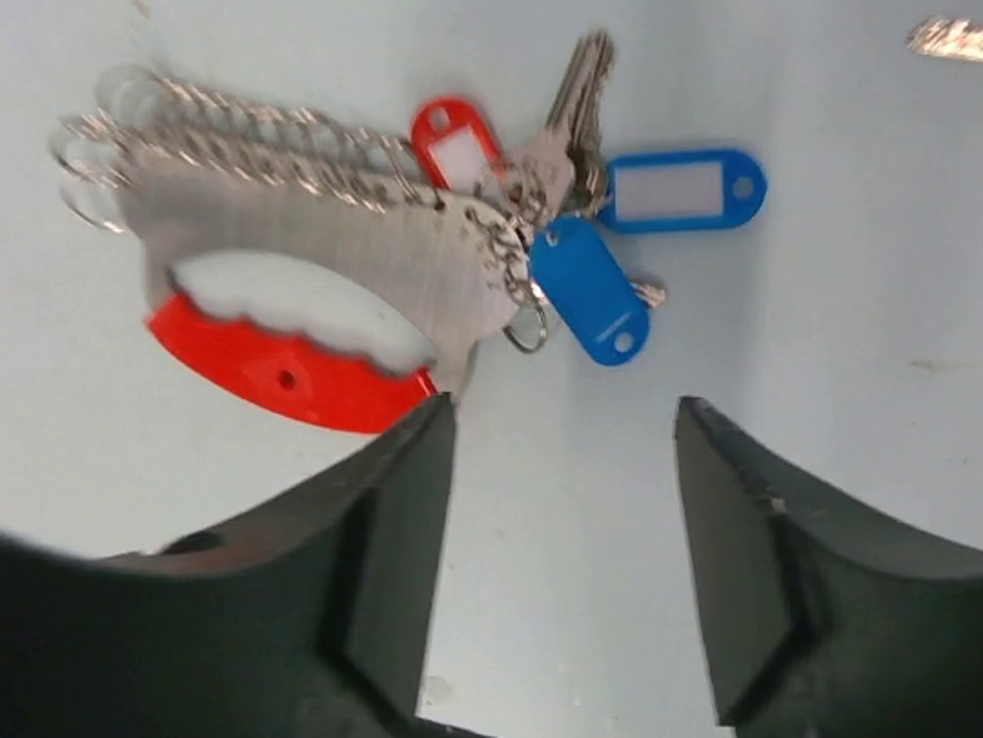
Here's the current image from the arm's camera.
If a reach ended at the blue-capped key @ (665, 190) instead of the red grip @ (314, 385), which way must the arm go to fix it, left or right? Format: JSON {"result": "left"}
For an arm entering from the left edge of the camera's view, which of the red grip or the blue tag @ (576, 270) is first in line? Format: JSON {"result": "the red grip"}
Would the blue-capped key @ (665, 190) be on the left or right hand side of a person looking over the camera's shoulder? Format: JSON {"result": "right"}
